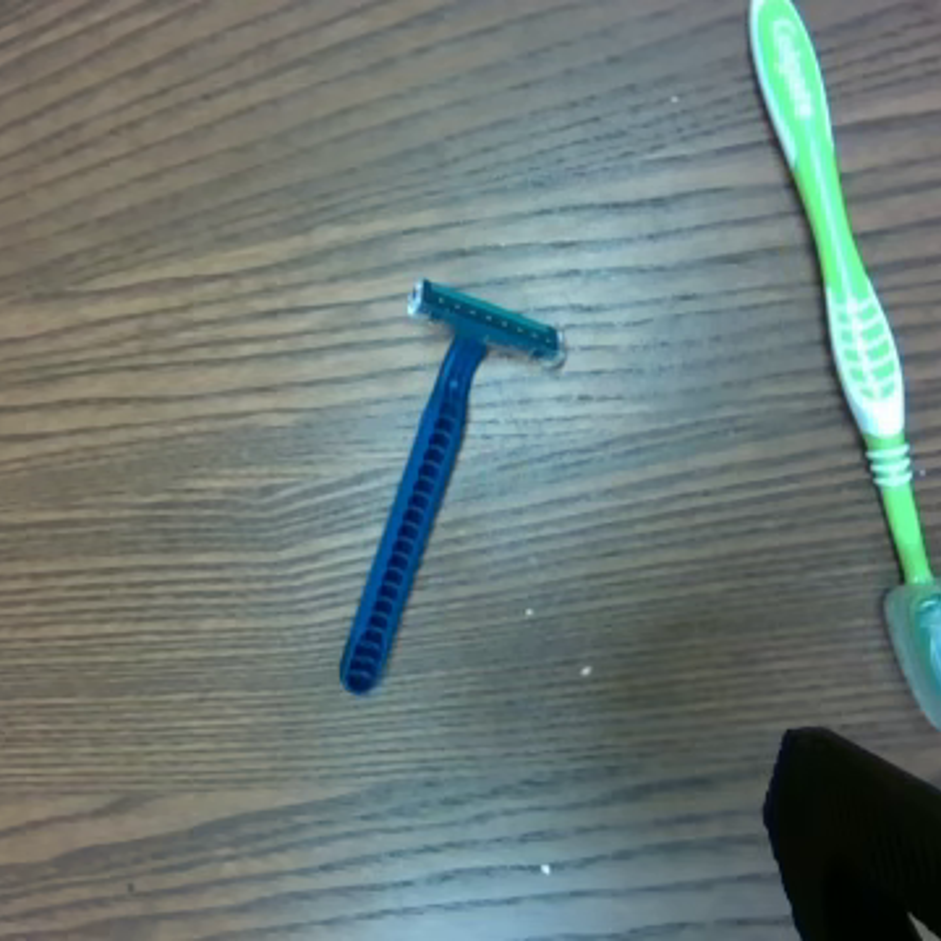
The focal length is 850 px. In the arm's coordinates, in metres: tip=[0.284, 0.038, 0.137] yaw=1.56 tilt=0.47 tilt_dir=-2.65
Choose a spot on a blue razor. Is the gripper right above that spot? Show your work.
Blue razor: at (429, 497)
Where the gripper would land: (482, 583)
Gap right in the image ≈ -0.015 m
Gap up in the image ≈ 0.024 m
Image right, in the arm's axes = (cos(yaw), sin(yaw)) = (cos(1.56), sin(1.56)) = (0.011, 1.000)
Image up, in the arm's axes = (-sin(yaw), cos(yaw)) = (-1.000, 0.011)
Move = gap right × image right + gap up × image up = -0.015 × (0.011, 1.000) + 0.024 × (-1.000, 0.011) = (-0.024, -0.015) m
Target = tip + move = (0.284, 0.038) + (-0.024, -0.015) = (0.260, 0.023) m
Distance to move = √((-0.024)² + (-0.015)²) = 0.028 m
Lined up (within 0.02 m)? 0.028 ≥ 0.02, so no
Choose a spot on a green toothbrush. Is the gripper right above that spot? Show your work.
Green toothbrush: at (858, 338)
Where the gripper would land: (482, 583)
Gap right in the image ≈ 0.090 m
Gap up in the image ≈ 0.065 m
Image right, in the arm's axes = (cos(yaw), sin(yaw)) = (cos(1.56), sin(1.56)) = (0.011, 1.000)
Image up, in the arm's axes = (-sin(yaw), cos(yaw)) = (-1.000, 0.011)
Move = gap right × image right + gap up × image up = 0.090 × (0.011, 1.000) + 0.065 × (-1.000, 0.011) = (-0.064, 0.091) m
Target = tip + move = (0.284, 0.038) + (-0.064, 0.091) = (0.220, 0.129) m
Distance to move = √((-0.064)² + 0.091²) = 0.111 m
Lined up (within 0.02 m)? 0.111 ≥ 0.02, so no
